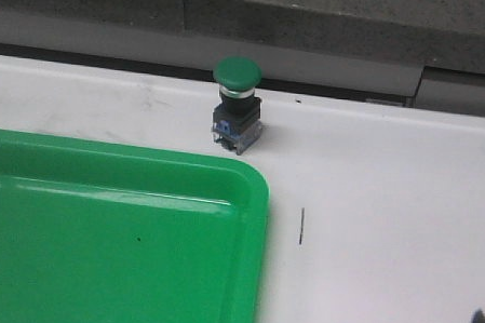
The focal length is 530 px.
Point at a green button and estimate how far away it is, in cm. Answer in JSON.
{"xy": [238, 73], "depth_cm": 42.6}
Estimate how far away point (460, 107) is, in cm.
55.1
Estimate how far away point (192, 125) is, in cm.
48.9
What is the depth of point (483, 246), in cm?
44.9
